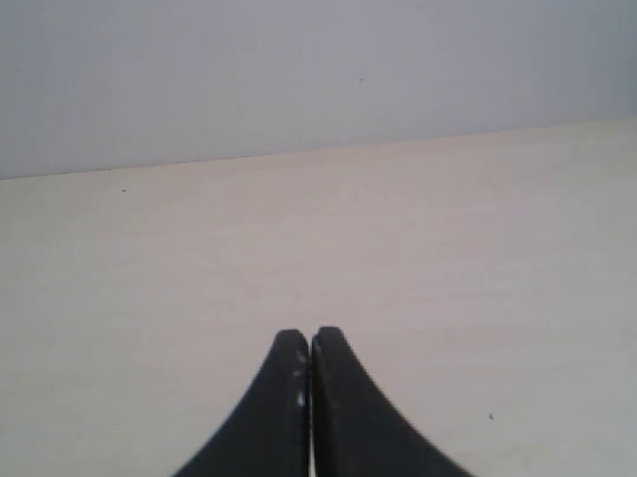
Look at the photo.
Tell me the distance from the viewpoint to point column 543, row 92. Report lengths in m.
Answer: 0.672 meters
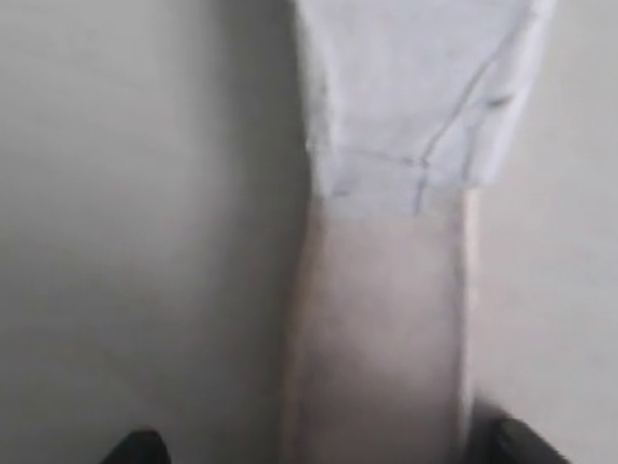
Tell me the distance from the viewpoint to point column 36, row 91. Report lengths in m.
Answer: 0.112 meters
